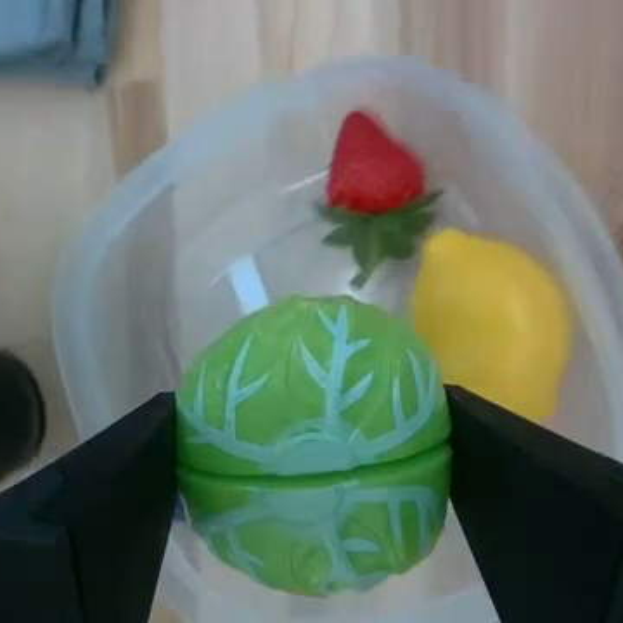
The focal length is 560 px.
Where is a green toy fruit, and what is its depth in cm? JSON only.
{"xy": [312, 426], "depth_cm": 8.3}
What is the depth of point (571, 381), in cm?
18.4
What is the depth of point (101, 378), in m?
0.261
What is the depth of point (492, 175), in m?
0.157
